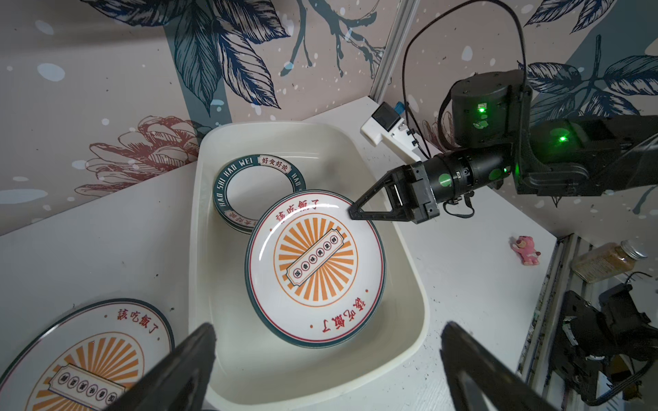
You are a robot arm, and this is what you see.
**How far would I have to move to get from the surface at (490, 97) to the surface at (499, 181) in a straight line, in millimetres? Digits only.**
116

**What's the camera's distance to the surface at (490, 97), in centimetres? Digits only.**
23.5

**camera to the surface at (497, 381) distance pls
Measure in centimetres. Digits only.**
6.5

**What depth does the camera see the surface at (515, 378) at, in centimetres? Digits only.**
6.6

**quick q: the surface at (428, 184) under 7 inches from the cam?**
no

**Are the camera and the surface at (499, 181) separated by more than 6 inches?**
yes

